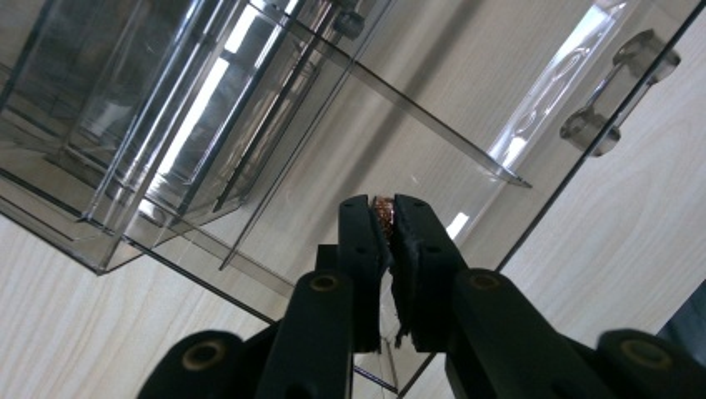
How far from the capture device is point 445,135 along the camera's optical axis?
0.186 metres

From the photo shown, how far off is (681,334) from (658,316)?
0.193 ft

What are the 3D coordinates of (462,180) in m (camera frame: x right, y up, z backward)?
(0.057, 0.010, -0.189)

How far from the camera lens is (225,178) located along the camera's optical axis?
192mm

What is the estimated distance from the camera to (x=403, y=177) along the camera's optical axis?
19.0 cm

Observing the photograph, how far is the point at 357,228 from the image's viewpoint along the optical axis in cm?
9.3

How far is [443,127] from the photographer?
0.185 meters

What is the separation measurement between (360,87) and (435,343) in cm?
13.7

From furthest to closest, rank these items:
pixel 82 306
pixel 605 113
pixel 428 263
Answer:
1. pixel 82 306
2. pixel 605 113
3. pixel 428 263

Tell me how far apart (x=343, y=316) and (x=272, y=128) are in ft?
0.472

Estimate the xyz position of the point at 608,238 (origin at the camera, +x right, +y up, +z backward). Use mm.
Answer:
(136, -21, -192)

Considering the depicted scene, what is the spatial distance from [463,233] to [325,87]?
10.5cm

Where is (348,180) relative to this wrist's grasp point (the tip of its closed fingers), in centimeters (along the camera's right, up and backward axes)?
(-1.2, 1.8, -7.7)

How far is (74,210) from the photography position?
9.4 centimetres

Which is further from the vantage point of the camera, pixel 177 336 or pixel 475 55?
pixel 177 336

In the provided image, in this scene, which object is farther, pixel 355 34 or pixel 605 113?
pixel 355 34

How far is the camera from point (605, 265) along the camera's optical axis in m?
0.194

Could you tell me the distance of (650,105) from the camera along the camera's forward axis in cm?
18.0

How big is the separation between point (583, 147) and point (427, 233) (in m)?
0.050

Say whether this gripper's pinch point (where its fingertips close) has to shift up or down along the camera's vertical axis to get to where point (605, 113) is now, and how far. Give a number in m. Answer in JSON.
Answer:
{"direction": "up", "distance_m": 0.031}

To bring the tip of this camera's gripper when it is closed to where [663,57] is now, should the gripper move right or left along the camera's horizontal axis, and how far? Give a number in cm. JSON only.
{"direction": "right", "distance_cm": 6.8}

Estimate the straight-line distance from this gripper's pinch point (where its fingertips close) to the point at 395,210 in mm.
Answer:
6

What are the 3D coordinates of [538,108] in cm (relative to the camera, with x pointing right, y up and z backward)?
(9.4, 4.6, -18.2)

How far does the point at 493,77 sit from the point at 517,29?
25 mm

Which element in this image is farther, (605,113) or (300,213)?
(300,213)

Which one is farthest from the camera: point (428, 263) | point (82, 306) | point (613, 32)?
point (82, 306)

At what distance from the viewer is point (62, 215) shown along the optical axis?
93mm
